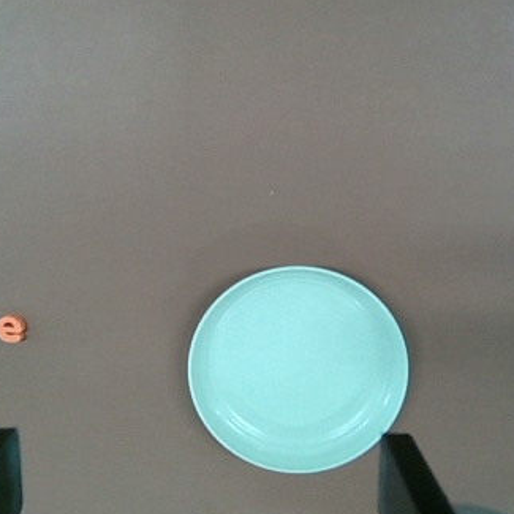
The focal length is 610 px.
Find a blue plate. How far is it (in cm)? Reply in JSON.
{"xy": [299, 367], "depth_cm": 57.0}
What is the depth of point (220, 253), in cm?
55.8
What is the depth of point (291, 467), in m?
0.569
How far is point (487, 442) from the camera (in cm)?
57.8
